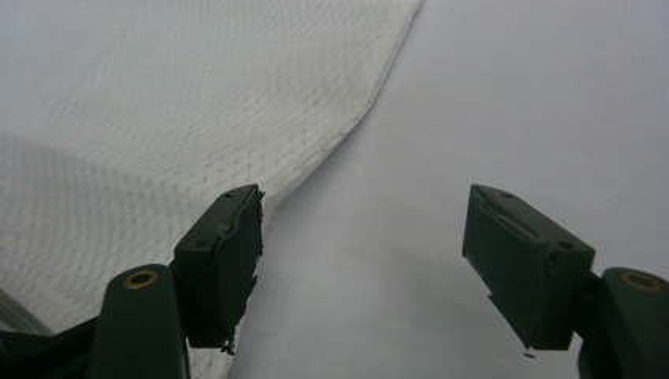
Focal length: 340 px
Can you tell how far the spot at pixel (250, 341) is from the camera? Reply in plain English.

Looks like 13.7 cm.

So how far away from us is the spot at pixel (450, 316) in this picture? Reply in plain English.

Its depth is about 13.1 cm.

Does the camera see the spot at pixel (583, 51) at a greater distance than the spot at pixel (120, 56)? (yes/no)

no

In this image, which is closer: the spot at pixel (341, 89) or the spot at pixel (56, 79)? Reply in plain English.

That's the spot at pixel (341, 89).

